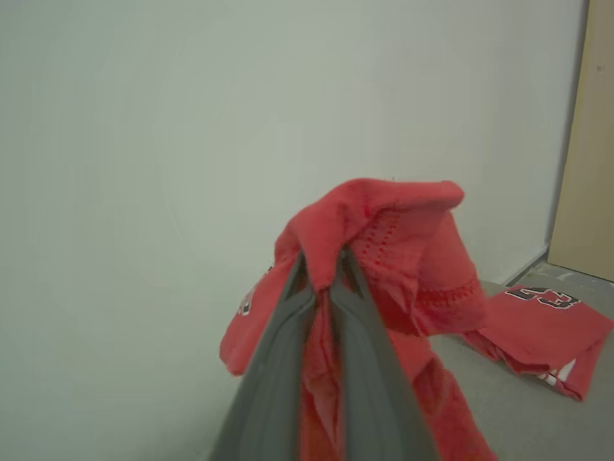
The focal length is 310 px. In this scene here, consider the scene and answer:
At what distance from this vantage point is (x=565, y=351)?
36.0 centimetres

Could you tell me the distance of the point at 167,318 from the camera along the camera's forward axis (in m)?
0.424

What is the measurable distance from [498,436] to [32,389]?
0.520 metres

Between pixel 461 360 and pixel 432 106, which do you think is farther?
pixel 432 106

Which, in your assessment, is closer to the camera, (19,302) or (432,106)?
(19,302)

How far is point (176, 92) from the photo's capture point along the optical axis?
0.385m

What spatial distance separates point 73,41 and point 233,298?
14.09 inches

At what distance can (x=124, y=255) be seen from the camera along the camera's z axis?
0.380 m

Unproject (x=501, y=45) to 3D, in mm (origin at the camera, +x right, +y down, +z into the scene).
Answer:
(456, -437, 713)

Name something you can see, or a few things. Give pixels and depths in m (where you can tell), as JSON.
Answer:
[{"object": "crumpled red jersey", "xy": [395, 244]}, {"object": "white wall", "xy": [102, 128], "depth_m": 0.348}]

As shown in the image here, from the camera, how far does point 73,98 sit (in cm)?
32.9

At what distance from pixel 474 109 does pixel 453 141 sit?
0.284 feet

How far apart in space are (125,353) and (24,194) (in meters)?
0.220

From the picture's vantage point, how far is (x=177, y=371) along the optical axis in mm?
445

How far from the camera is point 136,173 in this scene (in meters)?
0.375

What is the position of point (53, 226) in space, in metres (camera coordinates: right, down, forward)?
(-0.273, -0.004, 0.335)

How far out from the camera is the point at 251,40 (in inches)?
16.57

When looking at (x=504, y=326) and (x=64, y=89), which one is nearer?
(x=64, y=89)
